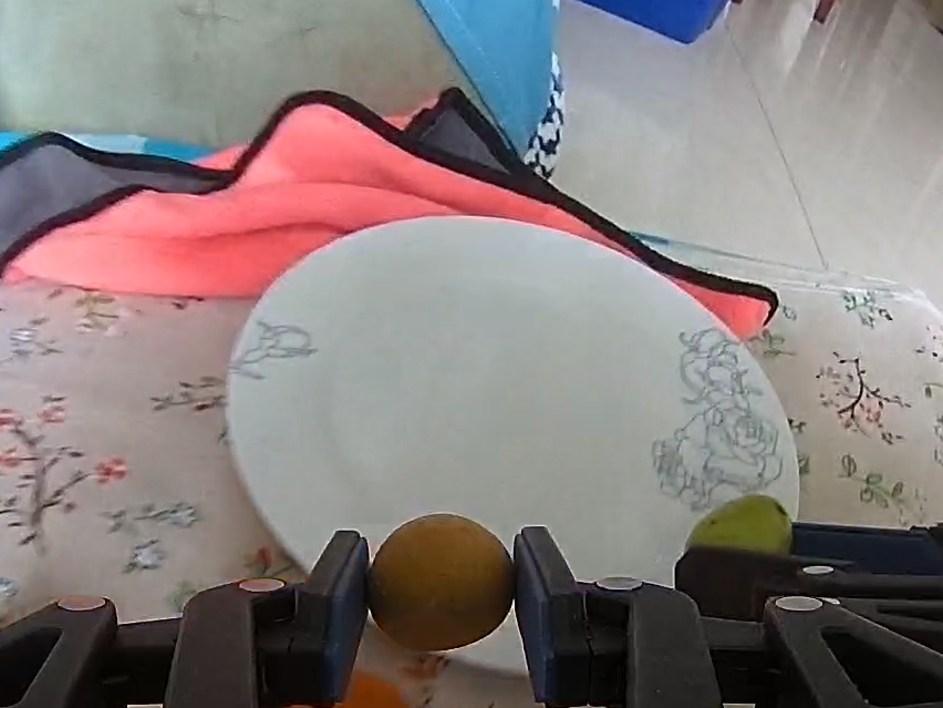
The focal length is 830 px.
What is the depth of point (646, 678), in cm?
7.9
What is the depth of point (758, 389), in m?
0.313
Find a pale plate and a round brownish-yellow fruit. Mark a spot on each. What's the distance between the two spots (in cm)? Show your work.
Pale plate: pixel (498, 371), depth: about 31.0 cm
Round brownish-yellow fruit: pixel (443, 577), depth: about 13.7 cm
Difference across the image: about 3.7 cm
Depth difference = 31.0 - 13.7 = 17.3 cm
Distance = sqrt(difference across the image^2 + depth difference^2) = sqrt(3.7^2 + 17.3^2) = 17.7 cm
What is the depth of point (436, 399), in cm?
29.3
